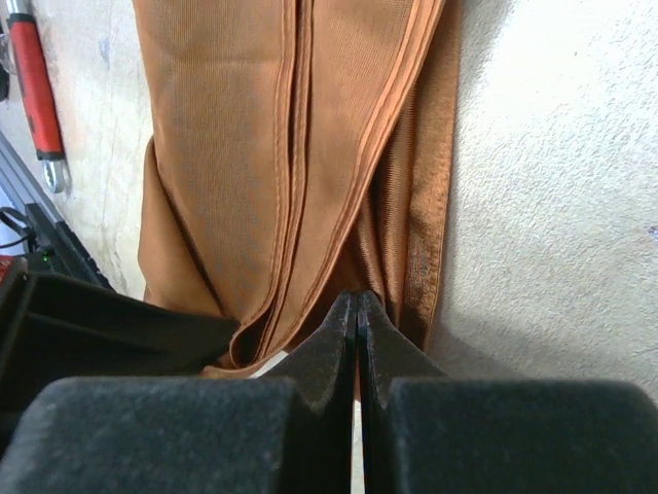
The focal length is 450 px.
**Question:** Depth to pixel (96, 106), please. [millimetres] No need to be exact. Say it as you would aloud.
**Answer:** Three hundred seven millimetres

**Question:** Please estimate how far pixel (96, 106) lies from pixel (616, 247). [millimetres] No need to be exact. Say it as you would aloud.
**Answer:** Three hundred eighteen millimetres

**Question:** Camera-to-pixel (264, 358) range? [millimetres] No need to be exact. Say it as you would aloud.
**Answer:** One hundred eighty-four millimetres

**Question:** Roughly how much farther back than pixel (597, 103) is pixel (165, 209)? [millimetres] No need to be exact. Say it as you would aloud.
**Answer:** One hundred thirty millimetres

**Question:** Find the distance between pixel (403, 257) and the camera. [millimetres] No need to be exact. Say it as you would aloud.
**Answer:** One hundred thirty-two millimetres

**Question:** In this picture, how far from the camera is pixel (343, 247)? [millimetres] No need to be exact. Say it as you would aloud.
**Answer:** One hundred forty-six millimetres

**Question:** What's the range from the camera to pixel (616, 247)? [millimetres] No need to be exact. Say it as you would aloud.
**Answer:** Ninety-four millimetres

